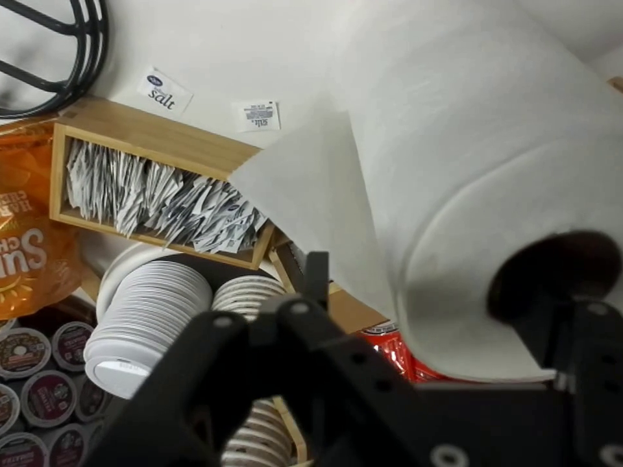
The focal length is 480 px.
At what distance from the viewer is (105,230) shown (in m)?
0.41

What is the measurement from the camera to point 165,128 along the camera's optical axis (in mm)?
399

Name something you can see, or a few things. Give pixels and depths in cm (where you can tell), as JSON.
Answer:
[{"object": "loose sheet", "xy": [318, 189]}, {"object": "roll", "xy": [487, 214], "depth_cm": 13.3}]

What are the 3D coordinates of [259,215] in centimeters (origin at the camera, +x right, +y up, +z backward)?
(-4.2, 1.4, -38.7)

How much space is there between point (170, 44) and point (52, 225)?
18.9cm

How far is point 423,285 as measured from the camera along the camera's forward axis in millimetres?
146

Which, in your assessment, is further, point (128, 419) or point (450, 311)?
point (450, 311)

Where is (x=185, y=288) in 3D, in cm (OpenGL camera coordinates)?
(-12.1, -5.4, -46.4)

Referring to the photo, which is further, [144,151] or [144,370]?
[144,370]

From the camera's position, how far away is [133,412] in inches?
3.49

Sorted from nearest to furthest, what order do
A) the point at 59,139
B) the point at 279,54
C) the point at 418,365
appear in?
the point at 418,365 < the point at 59,139 < the point at 279,54

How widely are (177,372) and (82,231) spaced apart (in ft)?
1.39

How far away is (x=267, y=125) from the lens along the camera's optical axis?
16.53 inches

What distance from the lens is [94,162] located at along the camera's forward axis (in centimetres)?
37.9

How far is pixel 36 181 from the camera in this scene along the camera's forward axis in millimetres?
410

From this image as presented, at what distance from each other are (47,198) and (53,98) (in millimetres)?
95

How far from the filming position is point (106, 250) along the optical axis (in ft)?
1.62

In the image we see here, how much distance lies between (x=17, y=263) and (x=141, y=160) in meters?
0.14
